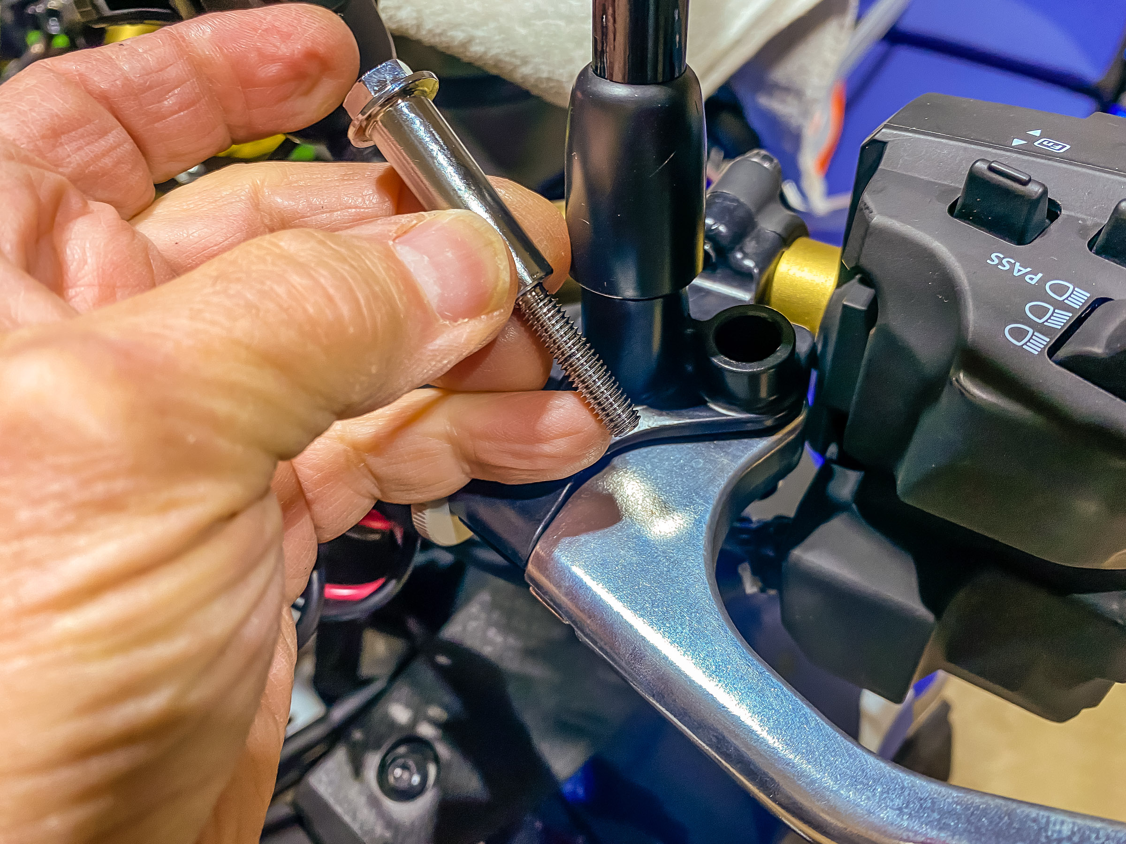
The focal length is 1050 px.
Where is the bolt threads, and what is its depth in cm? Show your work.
Pixel: (579, 361)
Opposite edges: (527, 290), (629, 431)
Size in pixels = √((629 - 527)² + (431 - 290)²) = 174 px
Physical size ≈ 3.6 cm
Depth = focal length × physical size / size in pixels = 1050 × 3.6 / 174 = 21.7 cm
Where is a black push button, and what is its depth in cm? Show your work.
Pixel: (1003, 201)
Opposite edges: (966, 183), (1047, 225)
Size in pixels = √((1047 - 966)² + (225 - 183)²) = 91 px
Physical size ≈ 1.6 cm
Depth = focal length × physical size / size in pixels = 1050 × 1.6 / 91 = 18.5 cm
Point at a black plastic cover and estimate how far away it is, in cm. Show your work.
Pixel: (635, 184)
Opposite edges: (635, 86), (635, 297)
Size in pixels = 297 - 86 = 211 px
Physical size ≈ 3.8 cm
Depth = focal length × physical size / size in pixels = 1050 × 3.8 / 211 = 18.9 cm
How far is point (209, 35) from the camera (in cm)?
27.0
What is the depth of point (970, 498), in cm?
18.4
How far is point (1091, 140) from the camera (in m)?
0.194
